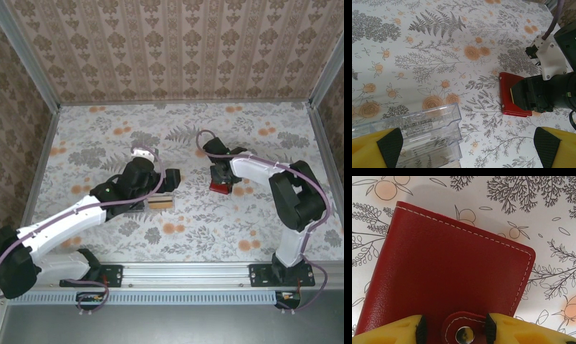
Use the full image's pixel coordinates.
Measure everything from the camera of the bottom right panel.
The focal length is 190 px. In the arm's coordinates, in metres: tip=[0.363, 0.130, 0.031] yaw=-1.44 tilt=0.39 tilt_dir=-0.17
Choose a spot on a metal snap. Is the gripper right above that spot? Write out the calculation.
Metal snap: pixel (464, 335)
Where the gripper would land: (456, 322)
Gap right in the picture ≈ 0.004 m
Gap up in the picture ≈ -0.007 m
Picture right, in the arm's axes = (cos(yaw), sin(yaw)) = (cos(-1.44), sin(-1.44)) = (0.130, -0.991)
Picture up, in the arm's axes = (-sin(yaw), cos(yaw)) = (0.991, 0.130)
Move = gap right · picture right + gap up · picture up = 0.004 · (0.130, -0.991) + (-0.007) · (0.991, 0.130) = (-0.006, -0.005) m
Goal = tip + move = (0.363, 0.130) + (-0.006, -0.005) = (0.357, 0.125) m
Distance to move = √((-0.006)² + (-0.005)²) = 0.008 m
Lined up (within 0.02 m)? 0.008 < 0.02, so yes
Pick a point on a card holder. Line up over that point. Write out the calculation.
Card holder: pixel (447, 280)
Where the gripper would land: (456, 322)
Gap right in the picture ≈ -0.003 m
Gap up in the picture ≈ 0.022 m
Picture right, in the arm's axes = (cos(yaw), sin(yaw)) = (cos(-1.44), sin(-1.44)) = (0.130, -0.991)
Picture up, in the arm's axes = (-sin(yaw), cos(yaw)) = (0.991, 0.130)
Move = gap right · picture right + gap up · picture up = -0.003 · (0.130, -0.991) + 0.022 · (0.991, 0.130) = (0.021, 0.006) m
Goal = tip + move = (0.363, 0.130) + (0.021, 0.006) = (0.384, 0.136) m
Distance to move = √(0.021² + 0.006²) = 0.022 m
Lined up to begin with (within 0.02 m)? 0.022 ≥ 0.02, so no
